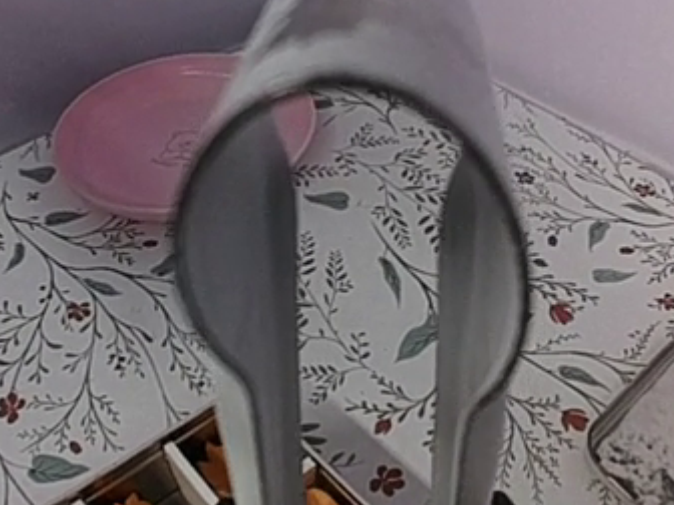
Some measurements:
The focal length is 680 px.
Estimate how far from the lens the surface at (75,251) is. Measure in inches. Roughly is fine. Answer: ~17 inches.
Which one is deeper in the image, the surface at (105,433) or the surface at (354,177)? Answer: The surface at (354,177).
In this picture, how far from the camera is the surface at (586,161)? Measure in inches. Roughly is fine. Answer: ~20 inches.
